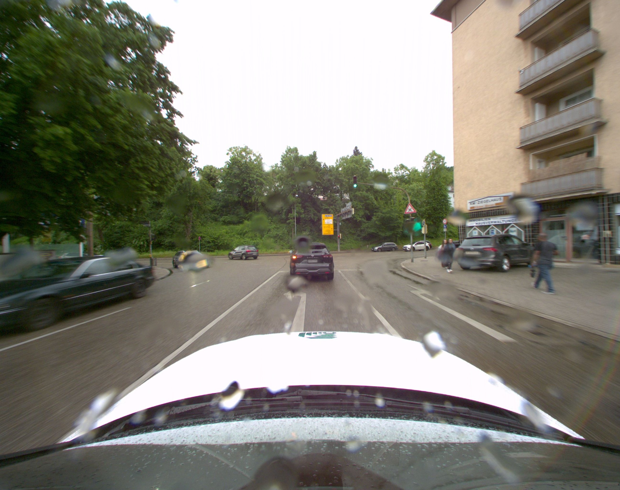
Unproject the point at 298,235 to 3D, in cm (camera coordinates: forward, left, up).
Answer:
(4574, 317, 164)

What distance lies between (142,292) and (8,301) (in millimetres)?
3216

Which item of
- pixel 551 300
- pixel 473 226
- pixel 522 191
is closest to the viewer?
pixel 551 300

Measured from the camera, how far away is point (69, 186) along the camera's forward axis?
9570 millimetres

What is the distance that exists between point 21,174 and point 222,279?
9.86m

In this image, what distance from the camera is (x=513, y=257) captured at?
10121 millimetres

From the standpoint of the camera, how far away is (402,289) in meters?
7.60

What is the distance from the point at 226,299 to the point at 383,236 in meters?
39.5

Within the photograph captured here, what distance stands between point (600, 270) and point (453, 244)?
5.30 m

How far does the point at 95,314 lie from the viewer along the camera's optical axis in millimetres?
5846

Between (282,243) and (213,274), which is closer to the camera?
(213,274)

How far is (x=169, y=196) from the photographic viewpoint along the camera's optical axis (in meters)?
11.5

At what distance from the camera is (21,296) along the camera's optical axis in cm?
479

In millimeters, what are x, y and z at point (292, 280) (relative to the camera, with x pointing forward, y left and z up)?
(8803, 829, -1388)

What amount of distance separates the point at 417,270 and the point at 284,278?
679cm

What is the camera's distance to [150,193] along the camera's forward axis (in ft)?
31.6

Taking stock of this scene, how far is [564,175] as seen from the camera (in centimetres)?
1051

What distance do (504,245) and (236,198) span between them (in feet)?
151

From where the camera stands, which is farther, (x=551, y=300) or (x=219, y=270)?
(x=219, y=270)

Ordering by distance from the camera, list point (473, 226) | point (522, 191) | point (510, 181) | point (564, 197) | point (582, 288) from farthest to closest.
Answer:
point (473, 226), point (510, 181), point (522, 191), point (564, 197), point (582, 288)

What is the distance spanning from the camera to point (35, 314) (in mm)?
4801

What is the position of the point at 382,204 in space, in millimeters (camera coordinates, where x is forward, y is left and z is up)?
(45216, -13343, 7493)

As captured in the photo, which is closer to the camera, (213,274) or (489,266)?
(489,266)
